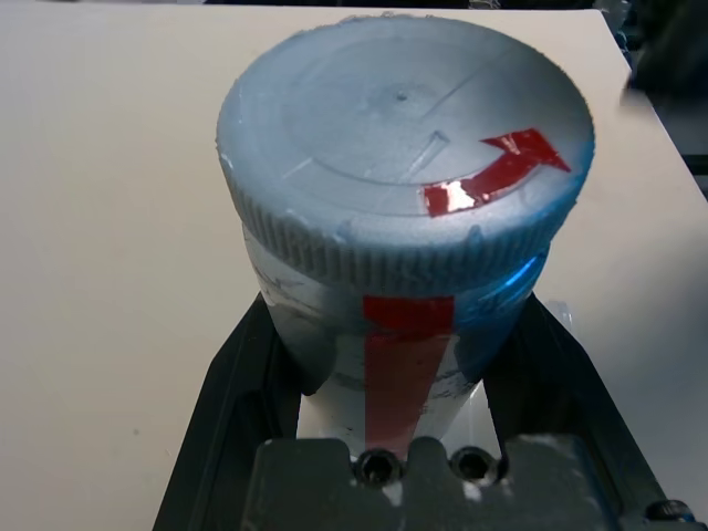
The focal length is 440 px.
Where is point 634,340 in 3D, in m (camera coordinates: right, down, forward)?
(0.154, 0.040, 0.239)

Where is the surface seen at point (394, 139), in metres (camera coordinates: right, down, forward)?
(0.006, -0.018, 0.061)

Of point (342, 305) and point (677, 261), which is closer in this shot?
point (342, 305)

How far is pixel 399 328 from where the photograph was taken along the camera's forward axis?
6.7 cm

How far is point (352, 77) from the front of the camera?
0.221 feet

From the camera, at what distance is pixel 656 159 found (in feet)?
1.074

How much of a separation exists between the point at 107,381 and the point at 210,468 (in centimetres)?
18.0

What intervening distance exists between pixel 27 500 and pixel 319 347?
182 mm

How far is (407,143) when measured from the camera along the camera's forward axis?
0.061 m

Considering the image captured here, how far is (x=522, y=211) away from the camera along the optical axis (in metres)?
0.055

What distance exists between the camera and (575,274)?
0.269 meters

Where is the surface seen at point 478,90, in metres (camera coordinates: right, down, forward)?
(0.019, -0.027, 0.066)

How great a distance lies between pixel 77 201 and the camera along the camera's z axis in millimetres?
295

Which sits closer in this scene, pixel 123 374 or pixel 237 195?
pixel 237 195

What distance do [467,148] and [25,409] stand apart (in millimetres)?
237

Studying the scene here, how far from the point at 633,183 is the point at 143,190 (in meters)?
0.349

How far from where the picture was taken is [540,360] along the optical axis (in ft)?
0.263

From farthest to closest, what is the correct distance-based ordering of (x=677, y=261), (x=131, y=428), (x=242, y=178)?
1. (x=677, y=261)
2. (x=131, y=428)
3. (x=242, y=178)

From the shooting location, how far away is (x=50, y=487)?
0.182 m

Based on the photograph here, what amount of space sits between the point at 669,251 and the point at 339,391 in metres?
0.284

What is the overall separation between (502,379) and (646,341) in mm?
198

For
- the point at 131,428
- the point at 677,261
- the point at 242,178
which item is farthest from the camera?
the point at 677,261

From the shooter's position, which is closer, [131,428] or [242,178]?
[242,178]
